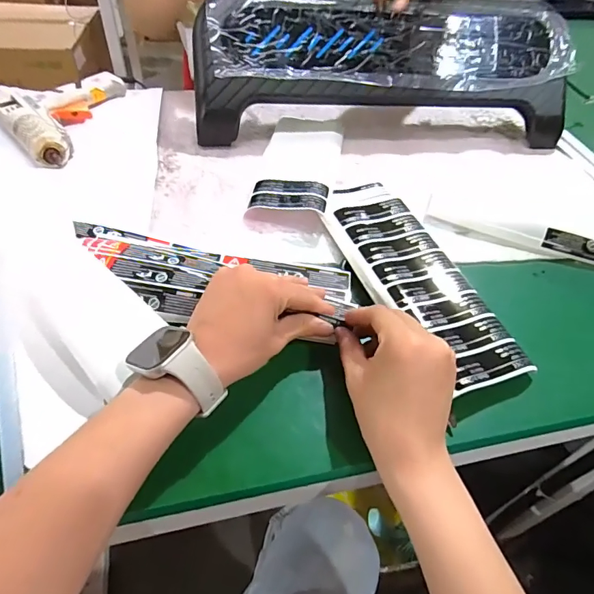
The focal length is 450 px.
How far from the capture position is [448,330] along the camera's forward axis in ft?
1.214

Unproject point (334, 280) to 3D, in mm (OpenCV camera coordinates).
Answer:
(35, -16, 416)

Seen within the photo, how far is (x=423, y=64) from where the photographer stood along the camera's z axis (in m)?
0.552

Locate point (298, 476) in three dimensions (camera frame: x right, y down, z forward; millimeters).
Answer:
(1, 125, 310)

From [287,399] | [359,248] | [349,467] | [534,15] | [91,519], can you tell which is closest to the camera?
[91,519]

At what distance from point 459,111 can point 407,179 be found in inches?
8.79

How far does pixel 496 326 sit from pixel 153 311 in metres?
0.291

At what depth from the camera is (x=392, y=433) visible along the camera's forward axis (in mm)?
280

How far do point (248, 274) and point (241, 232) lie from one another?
0.148m

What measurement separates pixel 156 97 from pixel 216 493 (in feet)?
1.838

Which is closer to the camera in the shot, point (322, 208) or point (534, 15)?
point (322, 208)

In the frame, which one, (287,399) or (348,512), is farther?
(348,512)

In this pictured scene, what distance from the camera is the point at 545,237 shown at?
18.47 inches

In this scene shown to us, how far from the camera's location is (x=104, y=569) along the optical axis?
2.869 ft

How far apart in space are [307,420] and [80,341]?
178 mm

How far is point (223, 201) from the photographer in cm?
47.9

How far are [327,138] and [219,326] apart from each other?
1.210 feet

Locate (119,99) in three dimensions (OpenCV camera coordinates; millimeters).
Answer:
(-249, -277, 625)

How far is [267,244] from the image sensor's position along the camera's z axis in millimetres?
449

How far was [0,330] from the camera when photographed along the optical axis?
12.03 inches

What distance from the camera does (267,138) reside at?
0.575 m

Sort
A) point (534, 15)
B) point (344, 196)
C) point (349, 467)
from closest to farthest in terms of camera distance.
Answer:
1. point (349, 467)
2. point (344, 196)
3. point (534, 15)
